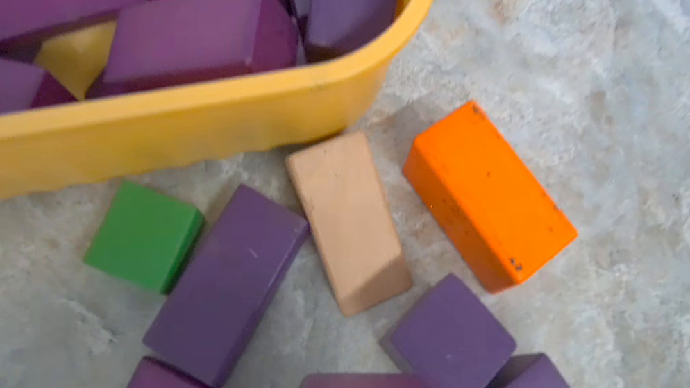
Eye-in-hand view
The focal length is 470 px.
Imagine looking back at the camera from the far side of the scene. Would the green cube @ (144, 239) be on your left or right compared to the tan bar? right
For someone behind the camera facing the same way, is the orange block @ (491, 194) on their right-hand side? yes
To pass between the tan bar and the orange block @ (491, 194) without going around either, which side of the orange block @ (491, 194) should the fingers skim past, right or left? left
